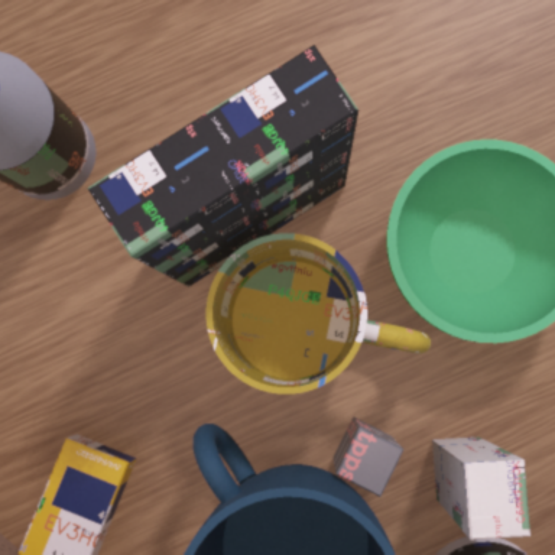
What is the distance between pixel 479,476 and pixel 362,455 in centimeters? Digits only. 5.7
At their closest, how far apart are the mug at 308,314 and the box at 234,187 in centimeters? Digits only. 0.9
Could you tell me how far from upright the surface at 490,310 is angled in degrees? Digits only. 42
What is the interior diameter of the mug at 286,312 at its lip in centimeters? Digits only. 6.7
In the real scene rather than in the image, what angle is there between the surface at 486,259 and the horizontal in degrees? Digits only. 0
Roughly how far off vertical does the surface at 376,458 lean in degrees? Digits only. 90
